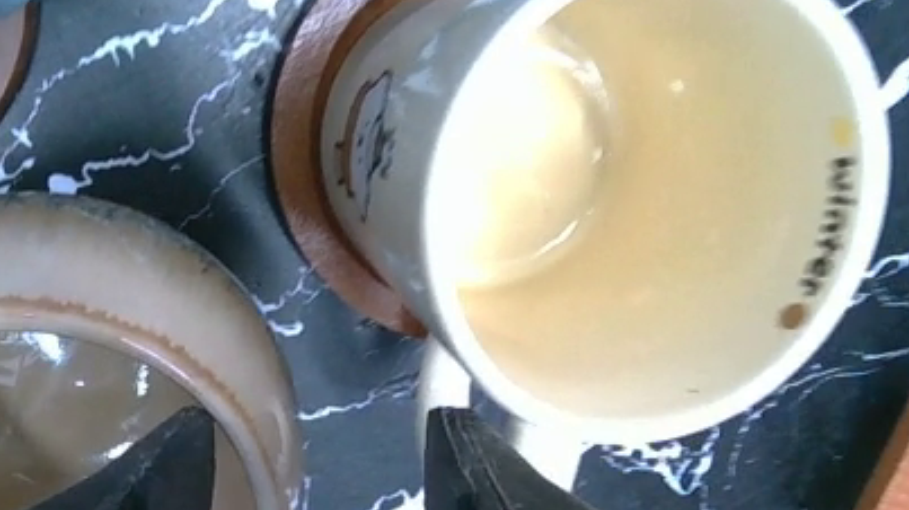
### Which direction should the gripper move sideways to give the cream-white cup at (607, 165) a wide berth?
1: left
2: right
1

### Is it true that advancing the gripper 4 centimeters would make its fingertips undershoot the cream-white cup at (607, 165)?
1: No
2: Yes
2

